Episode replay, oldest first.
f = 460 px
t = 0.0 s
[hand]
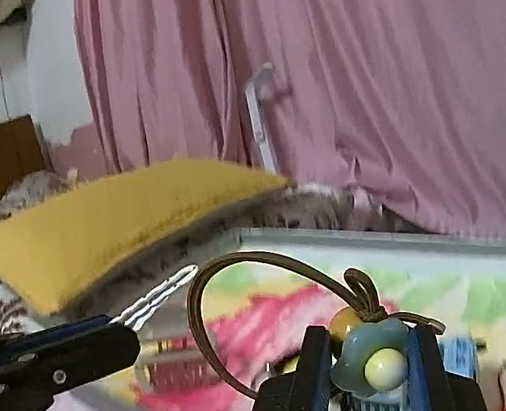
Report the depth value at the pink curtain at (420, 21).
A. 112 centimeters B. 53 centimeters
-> A
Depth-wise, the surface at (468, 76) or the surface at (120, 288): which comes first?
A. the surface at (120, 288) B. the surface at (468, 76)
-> A
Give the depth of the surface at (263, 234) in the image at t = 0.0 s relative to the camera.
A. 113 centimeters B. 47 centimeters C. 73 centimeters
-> B
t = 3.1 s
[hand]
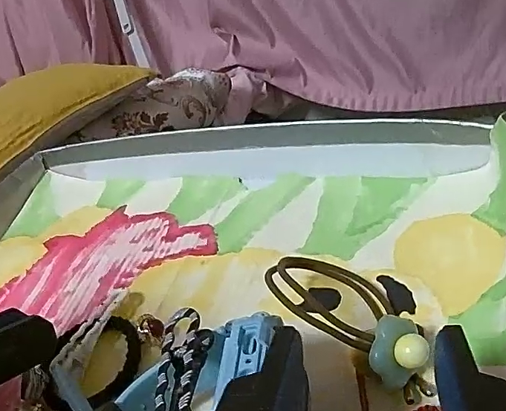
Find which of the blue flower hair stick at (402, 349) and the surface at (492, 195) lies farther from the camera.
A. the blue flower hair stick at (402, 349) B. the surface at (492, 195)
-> B
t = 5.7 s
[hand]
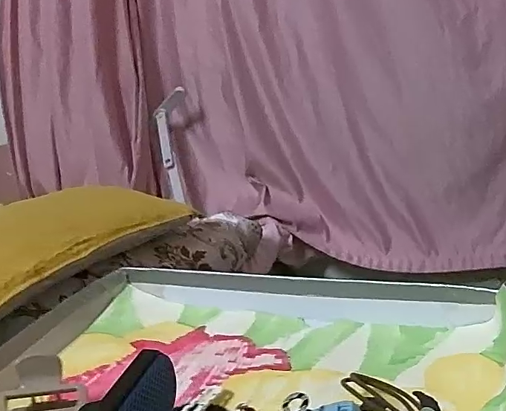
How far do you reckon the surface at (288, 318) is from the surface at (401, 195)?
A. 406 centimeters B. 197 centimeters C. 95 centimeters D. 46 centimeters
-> C
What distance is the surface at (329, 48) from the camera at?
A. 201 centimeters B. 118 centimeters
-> B
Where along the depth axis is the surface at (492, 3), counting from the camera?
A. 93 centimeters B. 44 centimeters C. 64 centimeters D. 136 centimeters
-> A
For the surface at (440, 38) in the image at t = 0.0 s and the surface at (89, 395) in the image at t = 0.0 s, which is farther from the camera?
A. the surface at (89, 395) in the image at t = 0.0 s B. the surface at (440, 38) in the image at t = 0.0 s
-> B
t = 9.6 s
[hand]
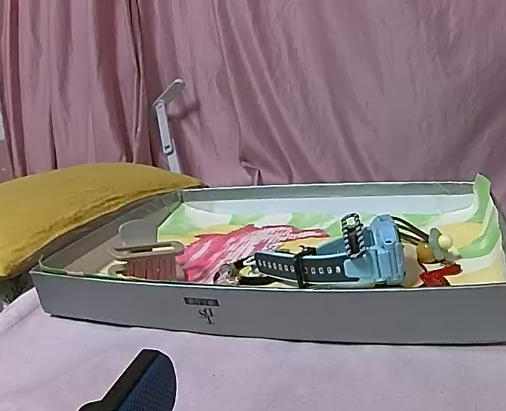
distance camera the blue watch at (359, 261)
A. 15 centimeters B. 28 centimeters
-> B
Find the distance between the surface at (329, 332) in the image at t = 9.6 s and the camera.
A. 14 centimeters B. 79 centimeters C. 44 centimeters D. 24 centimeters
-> D
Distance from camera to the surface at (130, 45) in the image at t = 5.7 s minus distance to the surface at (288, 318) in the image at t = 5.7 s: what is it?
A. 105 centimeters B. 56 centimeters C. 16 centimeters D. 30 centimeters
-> A
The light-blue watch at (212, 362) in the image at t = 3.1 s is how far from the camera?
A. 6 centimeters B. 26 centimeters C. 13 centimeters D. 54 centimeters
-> C
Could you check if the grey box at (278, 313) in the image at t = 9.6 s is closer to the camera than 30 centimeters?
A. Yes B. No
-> A
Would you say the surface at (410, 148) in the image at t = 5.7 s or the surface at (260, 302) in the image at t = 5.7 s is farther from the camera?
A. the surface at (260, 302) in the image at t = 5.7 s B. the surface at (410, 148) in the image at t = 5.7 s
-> B
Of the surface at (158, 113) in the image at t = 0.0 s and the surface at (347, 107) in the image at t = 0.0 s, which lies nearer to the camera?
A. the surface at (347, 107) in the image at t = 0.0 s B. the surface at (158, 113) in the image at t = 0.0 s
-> A
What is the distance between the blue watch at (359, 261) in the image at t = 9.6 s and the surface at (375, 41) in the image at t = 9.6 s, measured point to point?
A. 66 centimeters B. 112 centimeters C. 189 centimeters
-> B
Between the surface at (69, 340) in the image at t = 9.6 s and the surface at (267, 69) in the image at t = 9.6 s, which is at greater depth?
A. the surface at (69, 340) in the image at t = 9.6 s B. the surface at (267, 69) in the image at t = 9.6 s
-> B
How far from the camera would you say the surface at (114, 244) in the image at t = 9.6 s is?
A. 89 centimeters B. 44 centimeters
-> B
